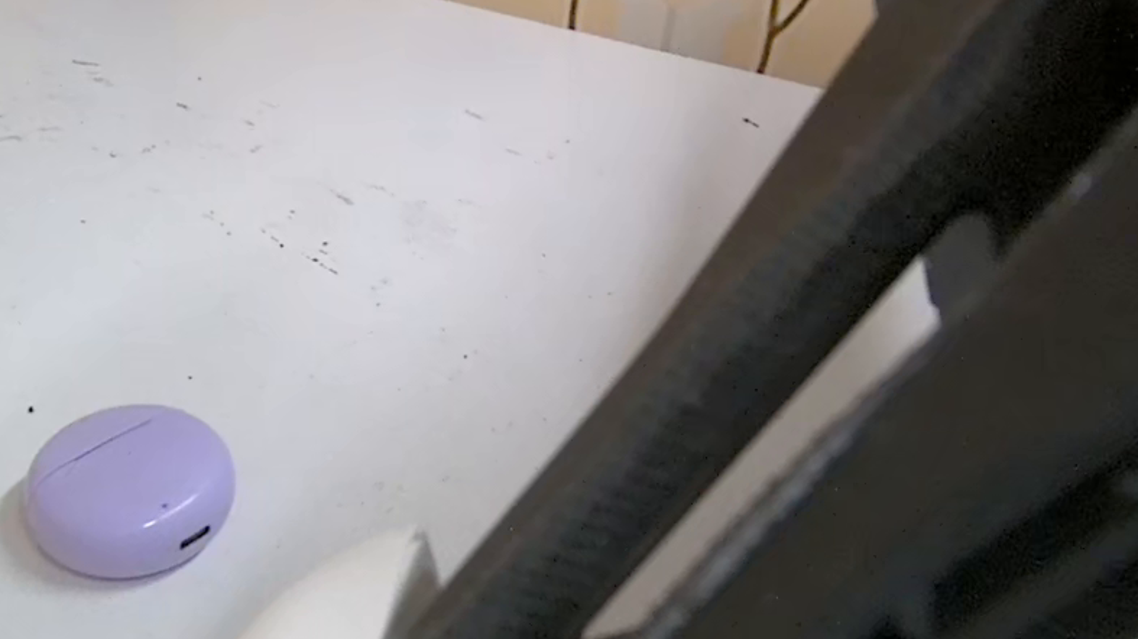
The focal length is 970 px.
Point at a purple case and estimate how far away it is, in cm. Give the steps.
Pixel: (136, 477)
Endpoints: (128, 406), (128, 579)
Apparent span = 579 - 406 = 173 px
Actual span ~ 4.5 cm
Depth = focal length * actual span / apparent span = 970 * 4.5 / 173 = 25.2 cm
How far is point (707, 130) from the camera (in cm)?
52.4
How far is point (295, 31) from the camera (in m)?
0.56
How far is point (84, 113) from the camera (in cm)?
44.0
